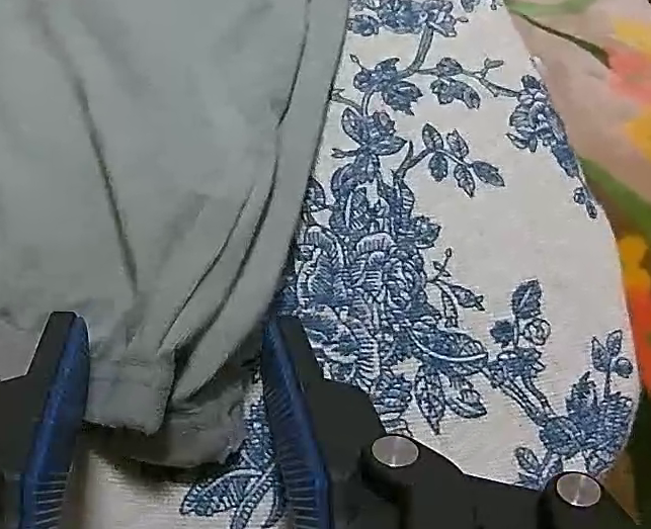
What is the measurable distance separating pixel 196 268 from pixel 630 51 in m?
0.617

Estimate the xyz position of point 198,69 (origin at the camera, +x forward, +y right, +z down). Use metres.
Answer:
(0.169, -0.035, -0.055)

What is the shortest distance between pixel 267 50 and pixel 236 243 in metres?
0.070

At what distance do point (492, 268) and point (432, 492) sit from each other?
0.077 metres

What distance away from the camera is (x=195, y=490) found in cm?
11.7

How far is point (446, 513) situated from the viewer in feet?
0.246

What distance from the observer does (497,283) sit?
0.144 meters

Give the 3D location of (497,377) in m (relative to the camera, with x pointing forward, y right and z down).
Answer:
(0.132, 0.038, 0.025)

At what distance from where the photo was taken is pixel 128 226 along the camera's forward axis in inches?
5.50

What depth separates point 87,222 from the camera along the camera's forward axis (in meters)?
0.141

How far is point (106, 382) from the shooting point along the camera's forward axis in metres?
0.114

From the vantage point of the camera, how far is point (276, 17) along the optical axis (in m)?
0.185

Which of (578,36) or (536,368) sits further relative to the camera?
(578,36)

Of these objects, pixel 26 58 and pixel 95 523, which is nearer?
pixel 95 523

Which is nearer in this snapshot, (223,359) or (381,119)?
(223,359)

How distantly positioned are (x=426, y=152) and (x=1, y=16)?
14.5cm

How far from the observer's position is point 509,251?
0.148 meters

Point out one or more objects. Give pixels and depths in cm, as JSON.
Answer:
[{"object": "pants", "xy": [79, 53], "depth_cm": 17.0}]
